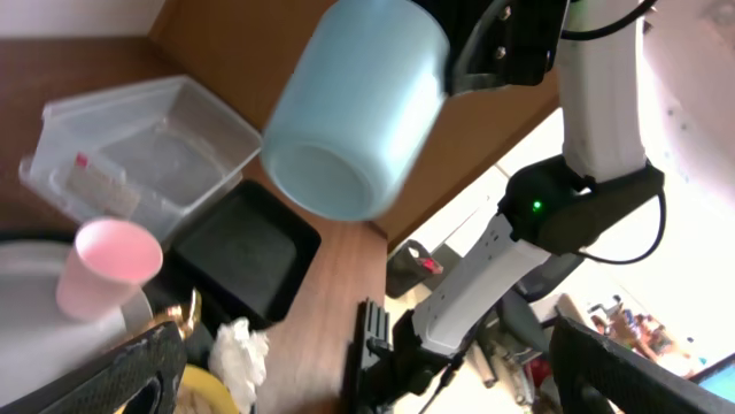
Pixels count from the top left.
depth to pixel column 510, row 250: 0.41 m
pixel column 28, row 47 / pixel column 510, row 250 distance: 0.79 m
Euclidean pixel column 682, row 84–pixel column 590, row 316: 1.90 m
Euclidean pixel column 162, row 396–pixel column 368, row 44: 0.15 m
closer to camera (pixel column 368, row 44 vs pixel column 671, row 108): pixel column 368, row 44
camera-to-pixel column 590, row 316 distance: 3.16 m
